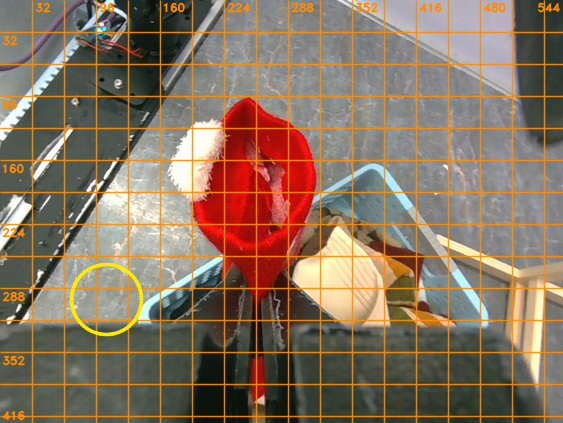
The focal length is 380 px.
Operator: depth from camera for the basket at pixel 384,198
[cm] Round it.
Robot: about 43 centimeters
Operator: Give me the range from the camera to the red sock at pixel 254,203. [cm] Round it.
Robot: about 12 centimeters
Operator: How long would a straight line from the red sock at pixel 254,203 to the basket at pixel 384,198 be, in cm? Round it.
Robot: about 33 centimeters
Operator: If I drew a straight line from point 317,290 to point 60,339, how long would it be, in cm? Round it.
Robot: about 36 centimeters
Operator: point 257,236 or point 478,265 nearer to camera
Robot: point 257,236
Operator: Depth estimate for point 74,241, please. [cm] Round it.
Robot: about 39 centimeters
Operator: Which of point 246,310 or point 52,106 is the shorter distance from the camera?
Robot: point 246,310
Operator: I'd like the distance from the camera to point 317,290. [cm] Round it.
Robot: about 38 centimeters
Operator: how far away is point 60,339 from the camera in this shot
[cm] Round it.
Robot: about 3 centimeters
